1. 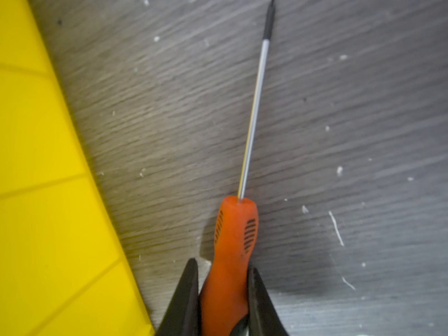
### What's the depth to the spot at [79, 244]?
87 mm

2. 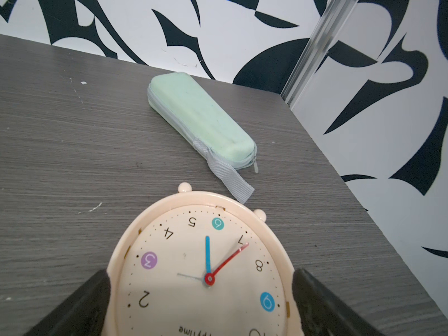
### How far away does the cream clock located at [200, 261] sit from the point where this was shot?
127 mm

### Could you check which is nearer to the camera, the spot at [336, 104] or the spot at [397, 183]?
the spot at [397, 183]

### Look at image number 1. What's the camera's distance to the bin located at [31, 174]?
76 mm

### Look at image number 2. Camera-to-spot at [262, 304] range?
123 mm

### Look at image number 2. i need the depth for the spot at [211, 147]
211 mm

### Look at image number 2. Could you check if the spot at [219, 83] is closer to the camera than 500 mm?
yes

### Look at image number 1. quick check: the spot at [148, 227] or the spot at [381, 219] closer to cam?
the spot at [381, 219]

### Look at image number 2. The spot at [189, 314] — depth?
106 mm

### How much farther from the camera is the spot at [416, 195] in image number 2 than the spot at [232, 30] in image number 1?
218 mm

